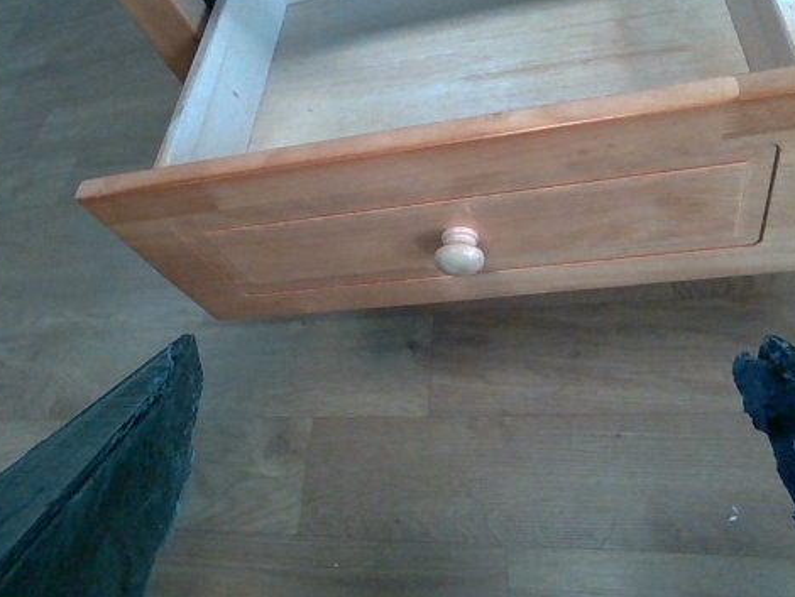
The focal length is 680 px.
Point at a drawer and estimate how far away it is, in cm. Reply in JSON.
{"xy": [567, 87], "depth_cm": 43.0}
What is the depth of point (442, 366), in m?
0.671
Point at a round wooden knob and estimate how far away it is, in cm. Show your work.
Position in the image: (459, 259)
Opposite edges: (460, 227), (460, 276)
Apparent size = 276 - 227 = 49 px
Actual size: about 2.4 cm
Depth = focal length * actual size / apparent size = 680 * 2.4 / 49 = 33.3 cm
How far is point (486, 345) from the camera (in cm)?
66.8
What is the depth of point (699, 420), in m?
0.569
